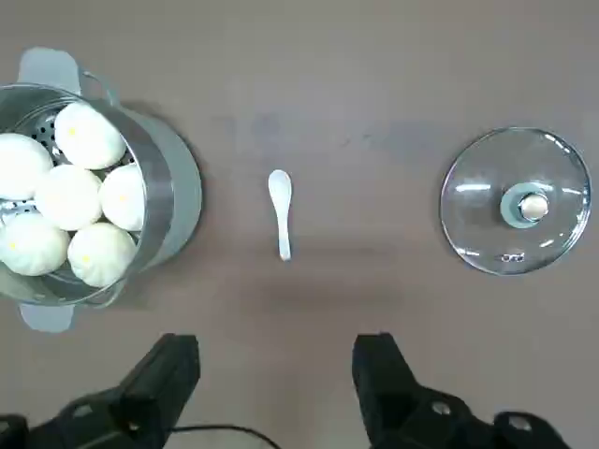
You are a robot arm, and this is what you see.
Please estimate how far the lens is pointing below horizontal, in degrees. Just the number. 82
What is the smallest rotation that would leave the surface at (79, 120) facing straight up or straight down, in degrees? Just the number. 13
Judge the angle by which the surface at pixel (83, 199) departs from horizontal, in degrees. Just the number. 18
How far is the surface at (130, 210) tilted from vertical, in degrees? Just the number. 79
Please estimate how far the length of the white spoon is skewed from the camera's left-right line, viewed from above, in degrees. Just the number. 90
